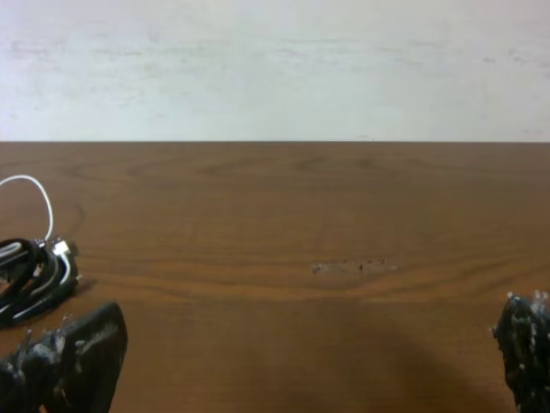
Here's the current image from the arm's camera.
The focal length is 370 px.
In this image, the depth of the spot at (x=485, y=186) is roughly 474 mm.
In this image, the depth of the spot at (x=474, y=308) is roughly 305 mm.
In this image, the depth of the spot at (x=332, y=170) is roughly 526 mm.
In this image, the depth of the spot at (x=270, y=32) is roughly 533 mm.
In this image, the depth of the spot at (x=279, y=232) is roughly 409 mm.
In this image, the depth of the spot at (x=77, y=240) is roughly 413 mm.
